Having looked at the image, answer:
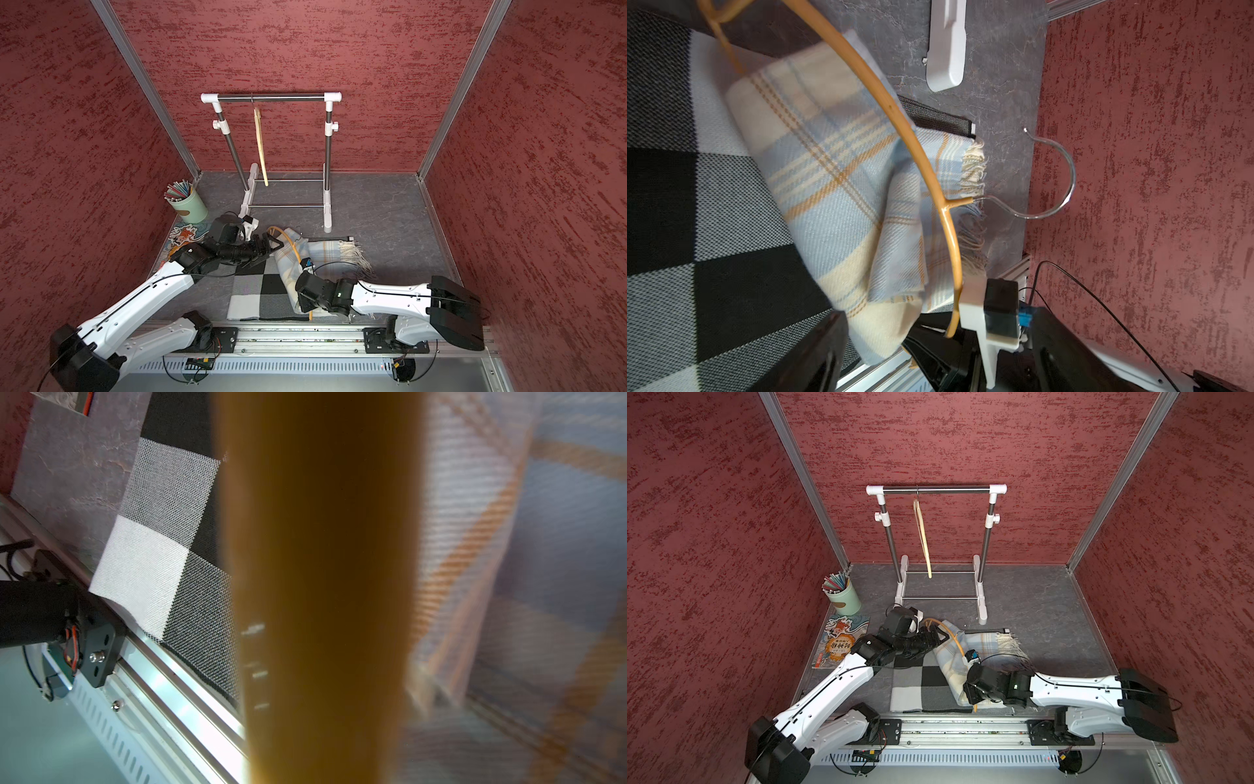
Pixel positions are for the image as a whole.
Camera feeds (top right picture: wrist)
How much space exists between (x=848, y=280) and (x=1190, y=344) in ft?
2.609

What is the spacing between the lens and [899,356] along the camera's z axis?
335mm

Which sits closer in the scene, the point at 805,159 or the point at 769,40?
the point at 805,159

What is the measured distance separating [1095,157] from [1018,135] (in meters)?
0.246

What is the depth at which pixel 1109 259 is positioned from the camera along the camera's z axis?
61.4 centimetres

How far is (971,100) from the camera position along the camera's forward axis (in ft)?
1.326

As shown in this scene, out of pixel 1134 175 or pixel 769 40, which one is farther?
pixel 1134 175

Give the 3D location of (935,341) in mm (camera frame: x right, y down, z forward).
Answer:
(-3, 140, 224)

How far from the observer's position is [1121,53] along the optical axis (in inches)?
23.03

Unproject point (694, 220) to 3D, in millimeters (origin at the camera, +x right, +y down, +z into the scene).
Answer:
(-172, 17, 155)

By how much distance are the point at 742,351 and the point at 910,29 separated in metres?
0.362

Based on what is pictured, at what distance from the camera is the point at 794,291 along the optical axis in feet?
0.685

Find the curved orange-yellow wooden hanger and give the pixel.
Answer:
[926,163]

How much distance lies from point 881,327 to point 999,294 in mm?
114

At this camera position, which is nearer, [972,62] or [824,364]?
[824,364]

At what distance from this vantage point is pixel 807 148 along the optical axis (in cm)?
15.7

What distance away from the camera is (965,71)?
15.11 inches

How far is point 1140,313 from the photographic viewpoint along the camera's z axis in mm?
574
